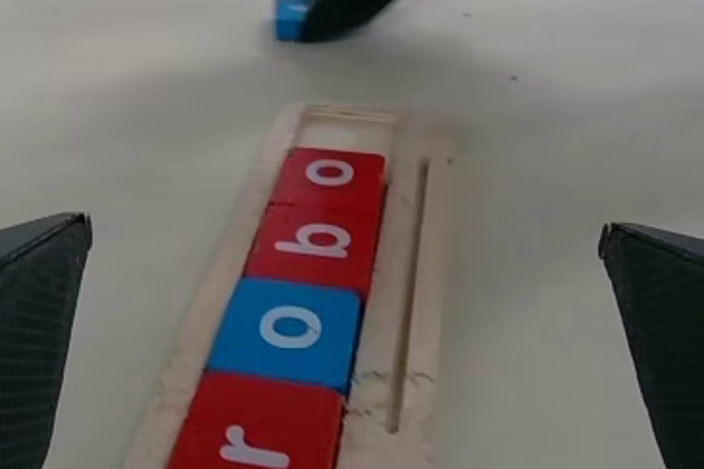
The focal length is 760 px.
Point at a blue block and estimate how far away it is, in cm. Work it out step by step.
Pixel: (283, 329)
Endpoints: (223, 320), (354, 342)
Apparent size = √((354 - 223)² + (342 - 320)²) = 133 px
True size ≈ 2.9 cm
Depth = focal length · true size / apparent size = 760 · 2.9 / 133 = 16.6 cm
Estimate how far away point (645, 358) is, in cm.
9.2
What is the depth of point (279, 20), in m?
0.310
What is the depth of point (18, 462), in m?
0.074
